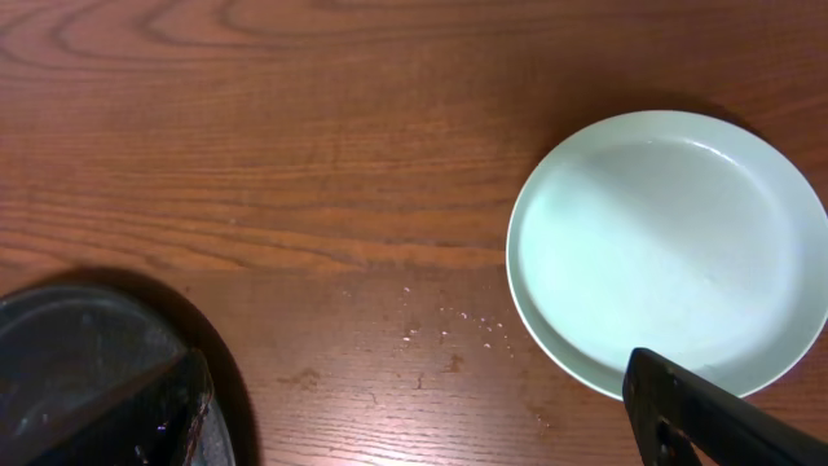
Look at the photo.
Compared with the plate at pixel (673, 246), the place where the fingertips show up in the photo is lower.
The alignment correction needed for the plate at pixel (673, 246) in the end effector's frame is 17.7 cm to the right and 5.6 cm down.
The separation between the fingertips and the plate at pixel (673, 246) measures 26.1 cm.
